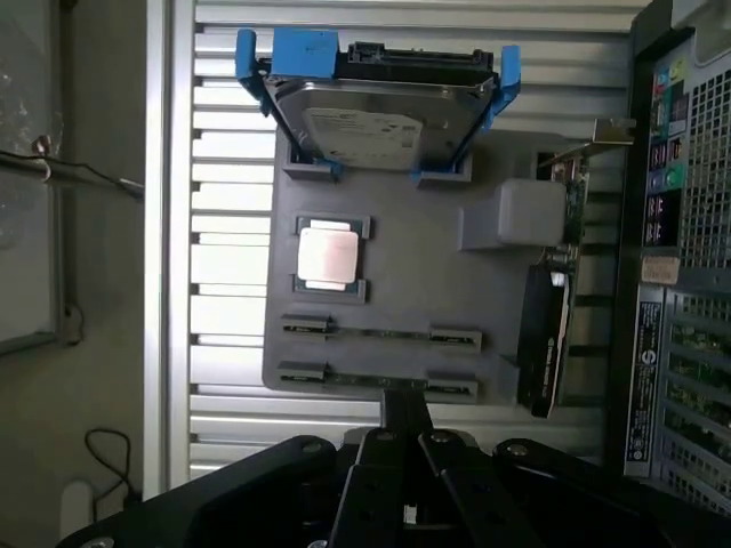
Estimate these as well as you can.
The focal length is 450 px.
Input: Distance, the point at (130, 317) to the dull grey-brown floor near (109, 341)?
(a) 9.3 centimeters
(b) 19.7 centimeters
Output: (a) 9.3 centimeters
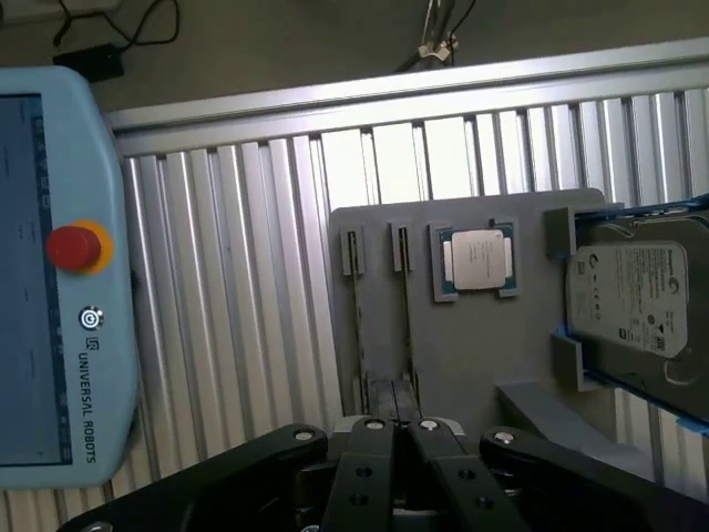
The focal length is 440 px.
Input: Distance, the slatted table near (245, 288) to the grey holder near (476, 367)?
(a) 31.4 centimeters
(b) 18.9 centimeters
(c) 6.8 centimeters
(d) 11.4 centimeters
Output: (b) 18.9 centimeters
